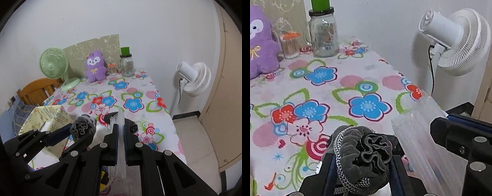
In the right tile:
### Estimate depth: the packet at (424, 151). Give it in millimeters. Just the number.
145

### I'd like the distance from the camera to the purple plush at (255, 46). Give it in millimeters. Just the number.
477

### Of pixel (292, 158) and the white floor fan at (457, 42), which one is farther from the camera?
white floor fan at (457, 42)

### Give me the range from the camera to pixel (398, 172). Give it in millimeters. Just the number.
101

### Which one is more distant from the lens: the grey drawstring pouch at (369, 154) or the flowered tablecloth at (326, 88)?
flowered tablecloth

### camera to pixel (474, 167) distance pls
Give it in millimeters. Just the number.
69

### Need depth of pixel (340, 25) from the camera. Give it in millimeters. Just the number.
690

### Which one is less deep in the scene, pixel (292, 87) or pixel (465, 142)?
pixel (465, 142)

